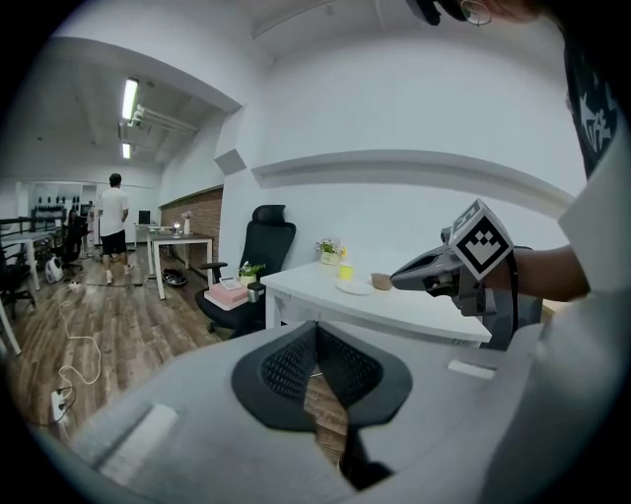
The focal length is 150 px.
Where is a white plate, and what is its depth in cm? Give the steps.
Pixel: (356, 287)
Edge pixels: (336, 283), (372, 291)
Span in pixels = sqrt((372 - 336)**2 + (291 - 283)**2) = 37 px
Actual span ~ 14.2 cm
Depth = focal length * actual span / span in pixels = 150 * 14.2 / 37 = 57.6 cm
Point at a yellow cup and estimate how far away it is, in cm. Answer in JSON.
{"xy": [345, 267], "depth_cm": 64.2}
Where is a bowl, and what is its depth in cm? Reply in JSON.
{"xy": [382, 283], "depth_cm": 57.3}
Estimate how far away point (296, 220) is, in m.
1.193
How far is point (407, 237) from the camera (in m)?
0.837
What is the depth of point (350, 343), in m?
0.074
